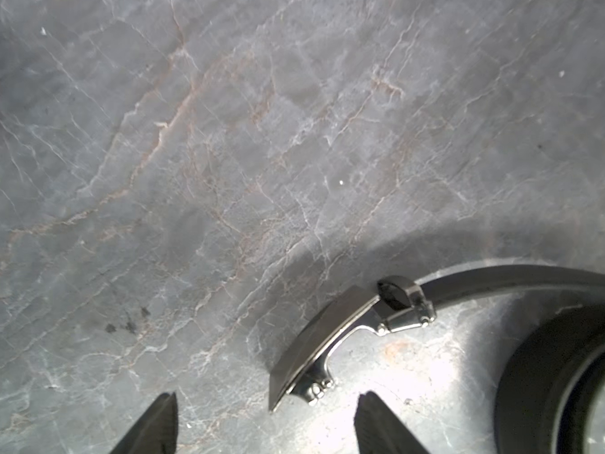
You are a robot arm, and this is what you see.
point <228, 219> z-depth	16.8 cm.
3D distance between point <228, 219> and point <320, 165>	6.0 cm.
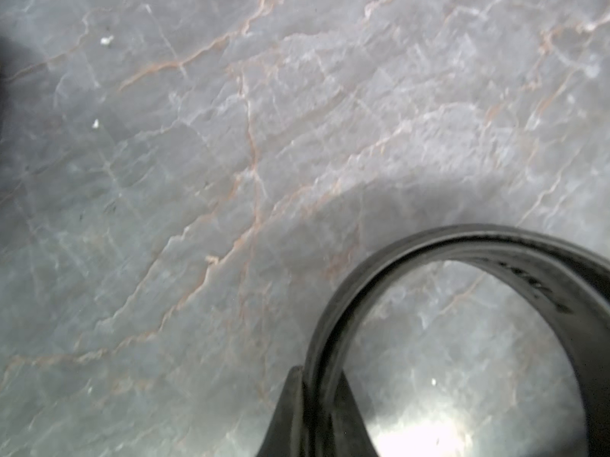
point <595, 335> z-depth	9.0 cm.
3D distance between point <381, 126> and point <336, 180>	3.1 cm.
